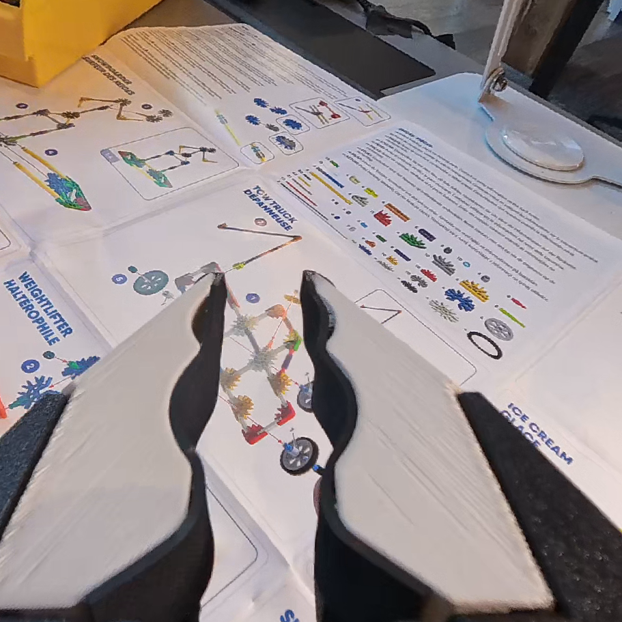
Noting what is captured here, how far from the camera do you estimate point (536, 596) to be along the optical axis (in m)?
0.065

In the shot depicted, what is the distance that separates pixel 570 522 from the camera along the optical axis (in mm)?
74

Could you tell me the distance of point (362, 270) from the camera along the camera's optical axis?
0.992 ft

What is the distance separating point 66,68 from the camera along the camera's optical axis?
1.241 feet

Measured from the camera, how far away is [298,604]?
179 millimetres

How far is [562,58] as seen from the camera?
75.55 inches

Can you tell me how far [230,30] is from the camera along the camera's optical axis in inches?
18.88

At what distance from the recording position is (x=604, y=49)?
2.982 meters

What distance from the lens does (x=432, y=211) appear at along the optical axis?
1.164 feet

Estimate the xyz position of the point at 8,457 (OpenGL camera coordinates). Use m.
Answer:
(-0.046, -0.022, -0.078)
